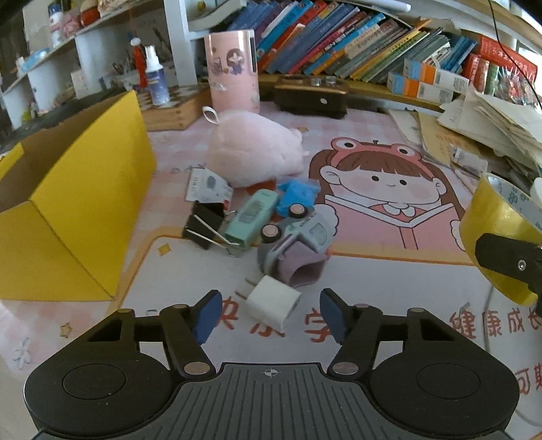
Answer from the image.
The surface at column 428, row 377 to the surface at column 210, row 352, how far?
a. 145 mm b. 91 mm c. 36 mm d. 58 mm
a
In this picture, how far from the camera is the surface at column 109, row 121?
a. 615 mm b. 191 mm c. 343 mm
b
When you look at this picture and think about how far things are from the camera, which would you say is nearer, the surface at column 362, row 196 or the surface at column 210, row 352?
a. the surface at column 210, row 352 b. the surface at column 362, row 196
a
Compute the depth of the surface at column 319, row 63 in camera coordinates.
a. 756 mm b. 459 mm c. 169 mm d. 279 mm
b
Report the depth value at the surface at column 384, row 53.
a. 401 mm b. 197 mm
a
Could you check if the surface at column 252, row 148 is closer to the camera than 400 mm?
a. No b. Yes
b
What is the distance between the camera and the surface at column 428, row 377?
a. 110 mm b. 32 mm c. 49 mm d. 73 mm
c
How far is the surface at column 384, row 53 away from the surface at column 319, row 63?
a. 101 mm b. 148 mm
b
